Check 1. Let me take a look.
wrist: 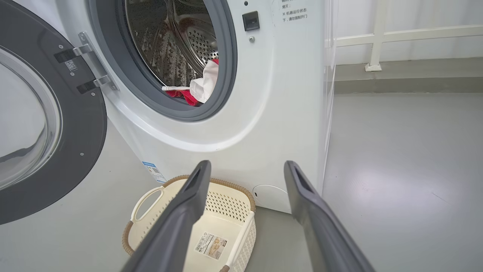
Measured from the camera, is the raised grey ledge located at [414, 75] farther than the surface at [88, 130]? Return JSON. {"answer": true}
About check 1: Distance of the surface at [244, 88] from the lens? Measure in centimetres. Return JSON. {"answer_cm": 32.2}
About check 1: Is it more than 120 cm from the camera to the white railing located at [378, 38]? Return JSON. {"answer": false}
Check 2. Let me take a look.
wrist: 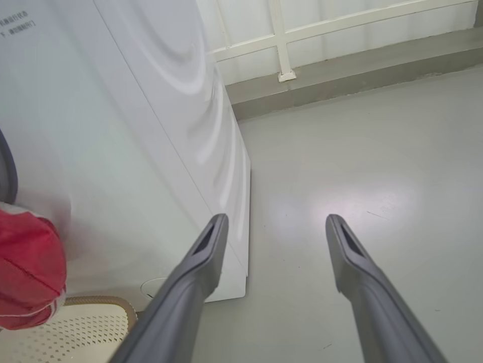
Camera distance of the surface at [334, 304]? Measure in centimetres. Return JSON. {"answer_cm": 39.2}
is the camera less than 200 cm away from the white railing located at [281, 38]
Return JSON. {"answer": true}
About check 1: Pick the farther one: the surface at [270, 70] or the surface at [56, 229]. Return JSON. {"answer": "surface at [56, 229]"}
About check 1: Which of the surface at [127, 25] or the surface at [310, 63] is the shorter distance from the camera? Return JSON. {"answer": "surface at [310, 63]"}
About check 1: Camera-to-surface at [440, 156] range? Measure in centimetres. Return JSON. {"answer_cm": 51.1}
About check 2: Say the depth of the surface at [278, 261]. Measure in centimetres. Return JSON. {"answer_cm": 48.4}
